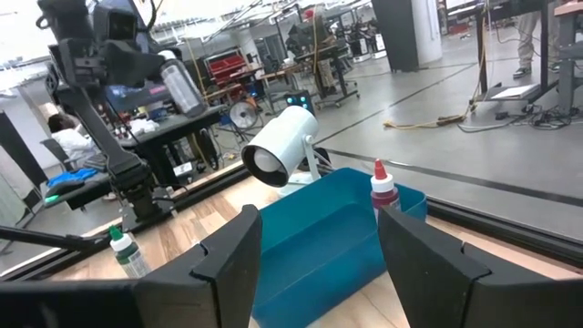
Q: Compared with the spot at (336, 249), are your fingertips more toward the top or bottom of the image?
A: The fingertips are nearer the top of the image than the spot at (336, 249).
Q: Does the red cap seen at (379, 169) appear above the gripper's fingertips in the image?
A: Yes.
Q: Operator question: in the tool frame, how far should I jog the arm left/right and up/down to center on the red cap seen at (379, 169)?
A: You'd move 0.099 meters right and 0.080 meters down.
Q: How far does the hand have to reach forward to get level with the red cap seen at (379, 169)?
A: Something like 0.255 meters.
